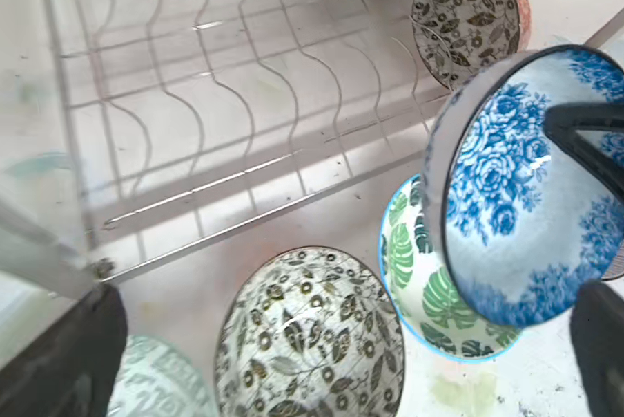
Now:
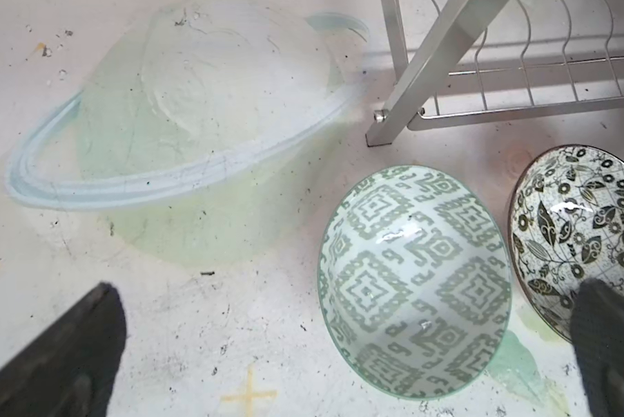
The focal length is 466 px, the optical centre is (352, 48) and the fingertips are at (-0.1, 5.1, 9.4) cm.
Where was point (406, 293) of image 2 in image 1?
out of view
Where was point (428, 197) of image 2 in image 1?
[137, 358]
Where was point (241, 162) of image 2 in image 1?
out of view
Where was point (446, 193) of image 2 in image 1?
[151, 352]
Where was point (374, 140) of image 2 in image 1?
[90, 301]
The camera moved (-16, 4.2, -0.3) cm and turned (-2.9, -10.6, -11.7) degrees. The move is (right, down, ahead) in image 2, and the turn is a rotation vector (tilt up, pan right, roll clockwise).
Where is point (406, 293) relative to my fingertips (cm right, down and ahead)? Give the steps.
Same point in image 1: out of view, so can't triangulate
Estimated depth ≈ 31.7 cm
Right of the camera ≈ 3.7 cm
Down from the camera ≈ 15.6 cm
Offset = (right, down, depth) - fingertips = (3.7, 15.6, 31.7) - (-0.1, 5.1, 9.4) = (3.8, 10.5, 22.3) cm
Between the fingers? no
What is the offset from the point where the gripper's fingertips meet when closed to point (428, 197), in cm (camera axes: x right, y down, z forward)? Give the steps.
Same point in image 1: (137, 358)
Lens distortion: small
Without the rotation = (137, 358) rotated by (2.9, 10.6, 11.7) degrees = (189, 268)
Parallax in x = 189 - 428 = -239 px
Pixels from centre = 189 - 352 = -163 px
Depth = (focal length × move right - pixels from centre × move ahead) / parallax = (466 × (-16) - (-163) × (-0.3)) / (-239) = (-7456 - 48.9) / (-239) = -7504.9 / (-239) = 31.4 cm
Right of the camera ≈ 5.1 cm
Down from the camera ≈ 9.4 cm
Offset = (right, down, depth) - fingertips = (5.1, 9.4, 31.4) - (-0.1, 5.1, 9.4) = (5.2, 4.3, 22.0) cm
Between the fingers? no
